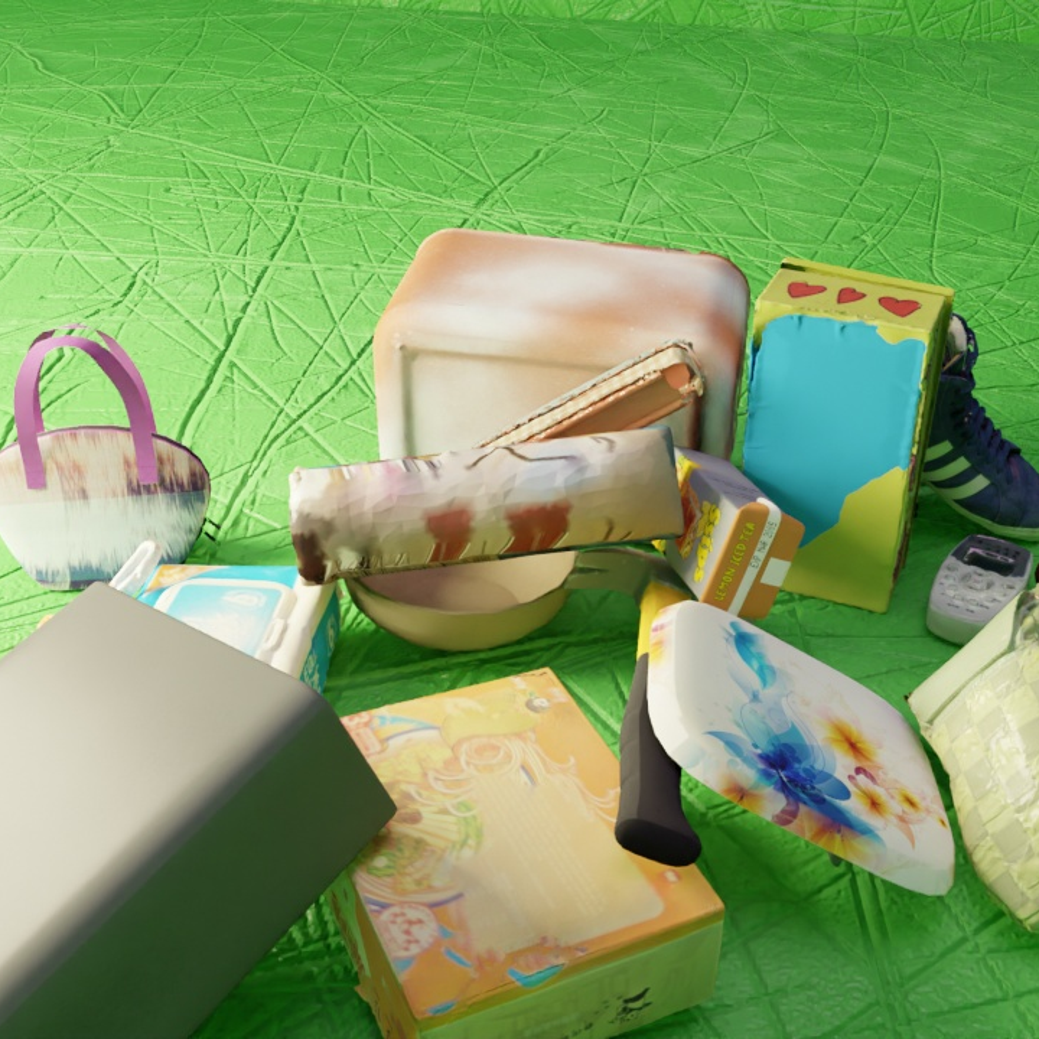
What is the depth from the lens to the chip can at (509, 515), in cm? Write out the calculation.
Edge pixels: (290, 527), (678, 483)
True size across the view ≈ 23.5 cm
Apparent size = √((678 − 290)² + (527 − 483)²) = 390 px
Focal length ≈ 1320 px
Depth = focal length × true size / apparent size = 1320 × 23.5 / 390 = 79.5 cm
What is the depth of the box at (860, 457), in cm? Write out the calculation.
Edge pixels: (863, 272), (802, 595)
True size across the view ≈ 22.4 cm
Apparent size = √((863 − 802)² + (595 − 272)²) = 329 px
Depth = focal length × true size / apparent size = 1320 × 22.4 / 329 = 89.9 cm
